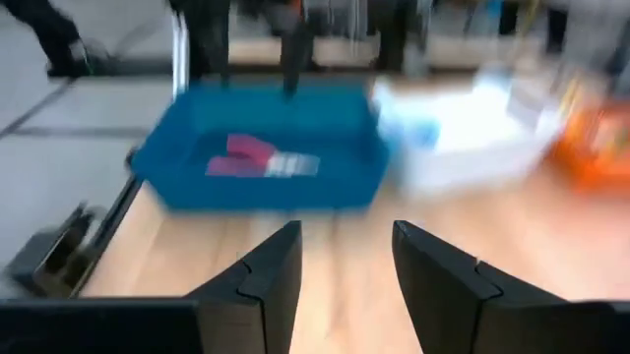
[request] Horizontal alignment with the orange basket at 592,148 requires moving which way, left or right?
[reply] right
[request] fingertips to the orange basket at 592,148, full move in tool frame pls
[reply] 31.9 cm right, 4.5 cm down, 27.2 cm forward
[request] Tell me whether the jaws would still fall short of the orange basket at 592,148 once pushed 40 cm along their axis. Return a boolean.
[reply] false
